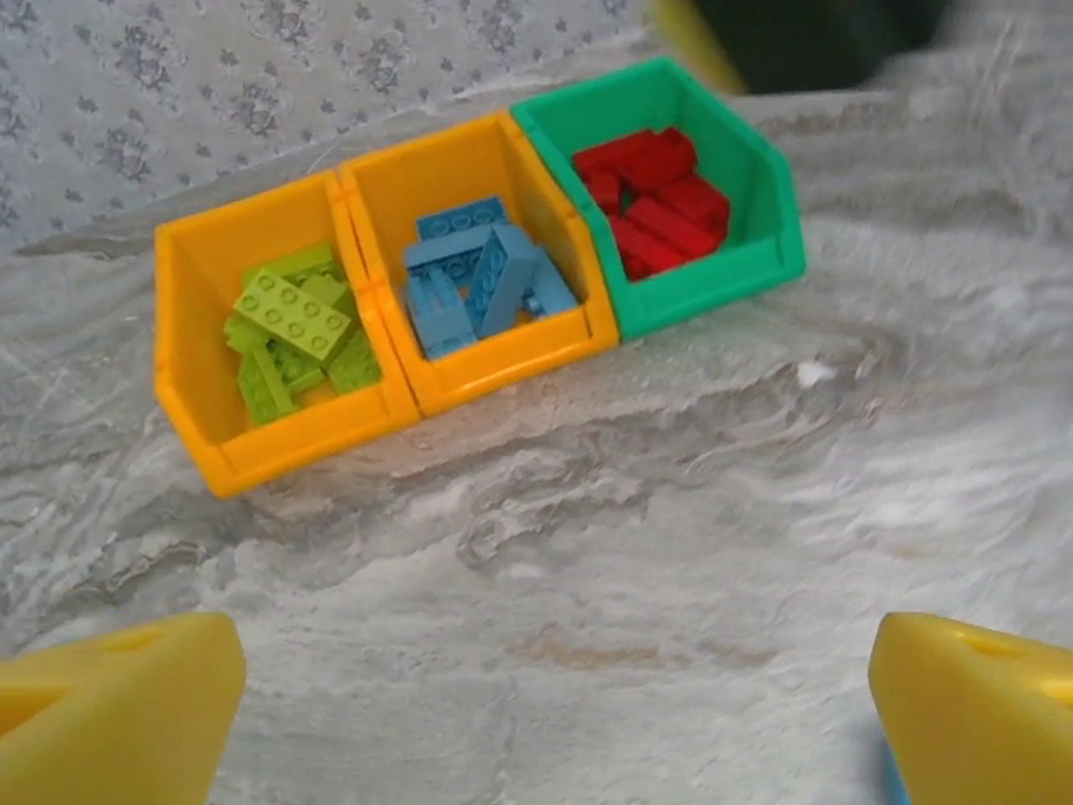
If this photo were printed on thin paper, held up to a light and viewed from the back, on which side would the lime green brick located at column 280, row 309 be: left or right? Right
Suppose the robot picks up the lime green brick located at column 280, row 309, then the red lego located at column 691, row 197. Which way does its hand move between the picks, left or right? Right
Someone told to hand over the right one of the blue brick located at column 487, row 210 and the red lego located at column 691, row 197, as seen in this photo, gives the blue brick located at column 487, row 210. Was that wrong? Yes
